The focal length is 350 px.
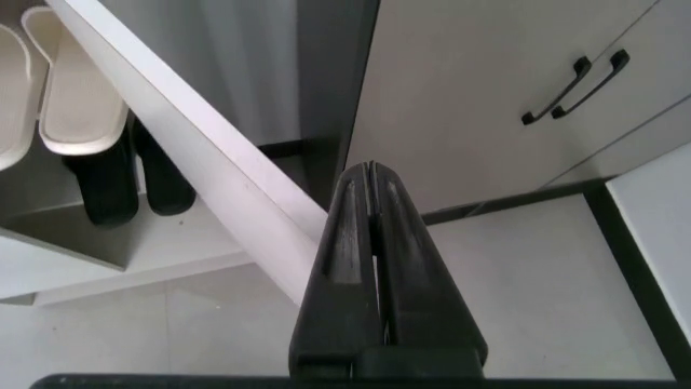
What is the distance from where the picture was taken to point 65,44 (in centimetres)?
36.0

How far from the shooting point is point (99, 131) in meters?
0.341

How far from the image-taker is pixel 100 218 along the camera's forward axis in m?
0.519

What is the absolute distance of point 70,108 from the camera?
342 mm

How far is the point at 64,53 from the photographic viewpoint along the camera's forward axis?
356 millimetres

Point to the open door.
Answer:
(205, 162)

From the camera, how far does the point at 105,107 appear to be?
348 millimetres
